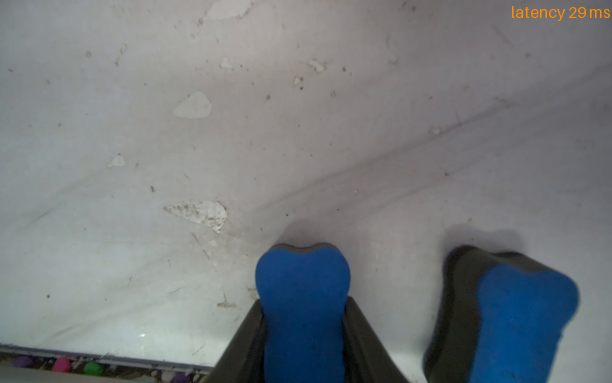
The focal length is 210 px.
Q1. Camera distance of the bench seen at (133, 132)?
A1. about 0.101 m

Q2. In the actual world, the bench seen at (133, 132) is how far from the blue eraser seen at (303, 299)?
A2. about 0.104 m

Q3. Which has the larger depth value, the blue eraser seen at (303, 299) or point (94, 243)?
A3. point (94, 243)

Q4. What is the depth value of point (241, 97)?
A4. about 0.096 m

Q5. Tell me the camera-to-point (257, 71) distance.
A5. about 0.094 m

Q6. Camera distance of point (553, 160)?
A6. about 0.093 m

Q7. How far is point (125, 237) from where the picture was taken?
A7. about 0.108 m

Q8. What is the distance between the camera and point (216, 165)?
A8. about 0.101 m

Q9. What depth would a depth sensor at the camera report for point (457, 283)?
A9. about 0.094 m

